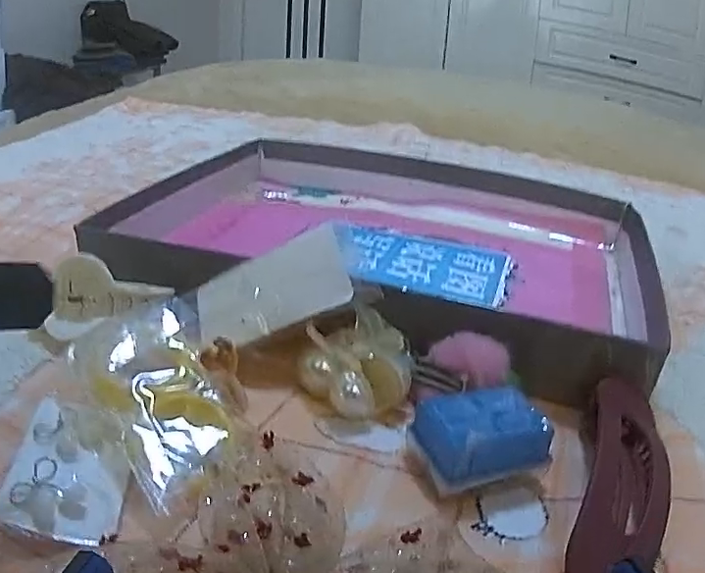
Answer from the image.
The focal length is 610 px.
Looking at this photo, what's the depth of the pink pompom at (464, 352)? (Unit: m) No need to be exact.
0.23

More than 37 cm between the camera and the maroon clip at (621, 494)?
no

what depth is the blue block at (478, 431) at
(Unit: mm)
189

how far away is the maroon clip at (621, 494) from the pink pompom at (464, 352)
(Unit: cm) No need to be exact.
8

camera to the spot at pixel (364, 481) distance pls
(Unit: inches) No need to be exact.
8

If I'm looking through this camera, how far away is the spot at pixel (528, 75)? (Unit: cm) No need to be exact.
253

